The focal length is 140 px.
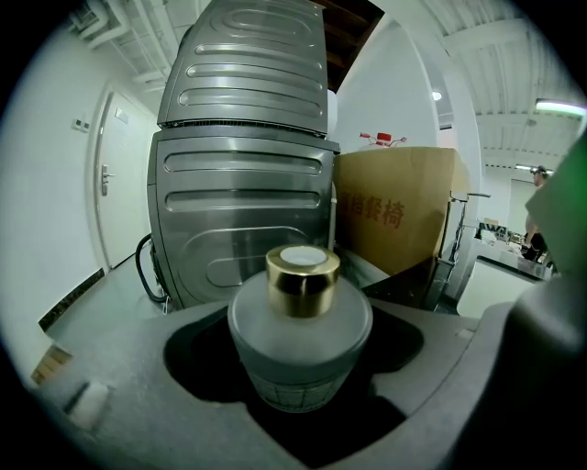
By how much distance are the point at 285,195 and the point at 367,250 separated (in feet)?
1.329

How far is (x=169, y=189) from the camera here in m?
0.252

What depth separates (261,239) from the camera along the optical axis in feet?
1.198

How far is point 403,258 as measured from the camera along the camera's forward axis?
39.5 cm

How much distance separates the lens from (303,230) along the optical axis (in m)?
0.407

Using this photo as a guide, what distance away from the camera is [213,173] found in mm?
283

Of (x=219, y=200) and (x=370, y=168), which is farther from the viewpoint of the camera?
(x=370, y=168)

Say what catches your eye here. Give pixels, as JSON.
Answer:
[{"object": "bottle", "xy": [300, 349]}]

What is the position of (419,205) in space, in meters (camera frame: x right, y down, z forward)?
(0.370, -0.079, 0.330)

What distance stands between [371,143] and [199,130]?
64.0cm

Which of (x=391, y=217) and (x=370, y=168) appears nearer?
(x=391, y=217)

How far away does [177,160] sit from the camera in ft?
0.796

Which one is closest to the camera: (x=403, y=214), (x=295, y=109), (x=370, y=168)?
(x=295, y=109)

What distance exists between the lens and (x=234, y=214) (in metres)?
0.325

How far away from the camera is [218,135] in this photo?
0.861 ft

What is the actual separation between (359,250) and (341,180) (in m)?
0.348

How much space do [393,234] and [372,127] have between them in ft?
3.271

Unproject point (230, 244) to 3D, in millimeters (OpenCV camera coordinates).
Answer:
(-169, 34, 337)
